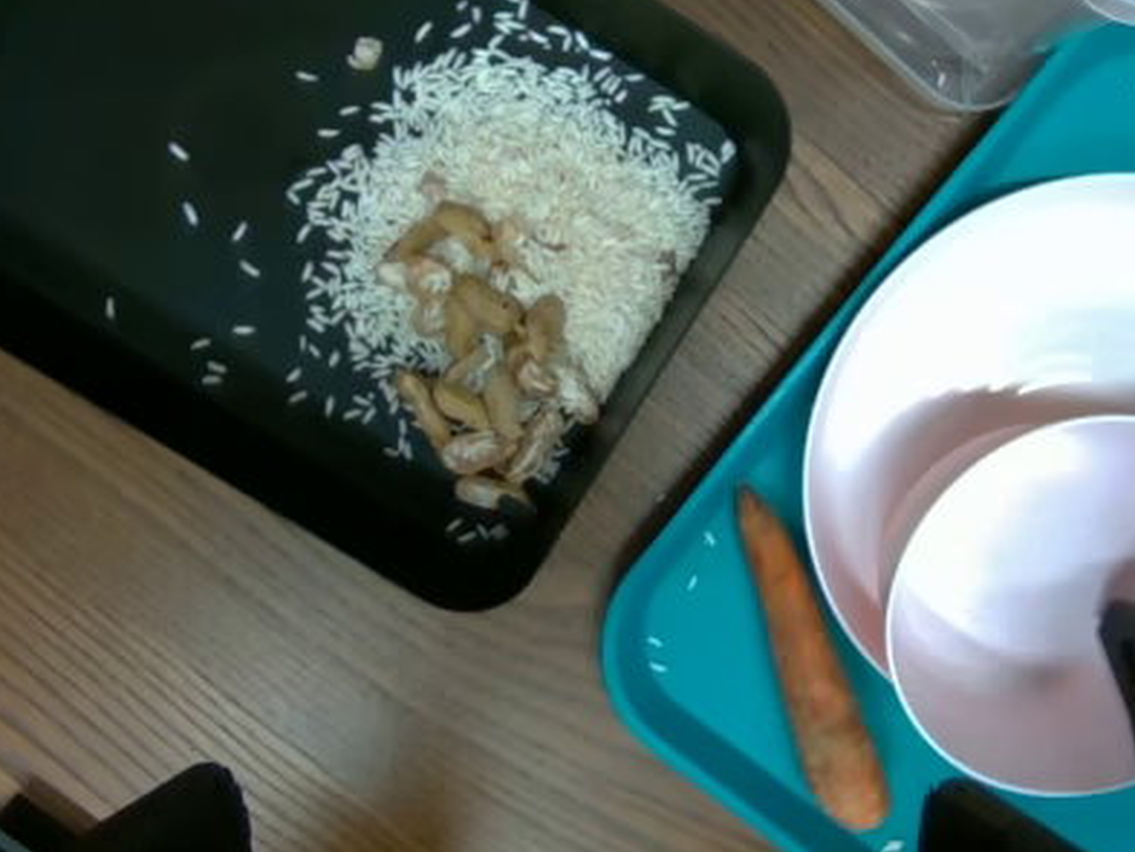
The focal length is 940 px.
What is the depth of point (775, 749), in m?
0.342
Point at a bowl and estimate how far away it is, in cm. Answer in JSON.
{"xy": [1113, 509], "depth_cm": 30.7}
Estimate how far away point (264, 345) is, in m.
0.319
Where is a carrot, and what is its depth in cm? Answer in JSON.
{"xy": [844, 769], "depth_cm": 31.4}
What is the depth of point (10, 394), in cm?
32.7
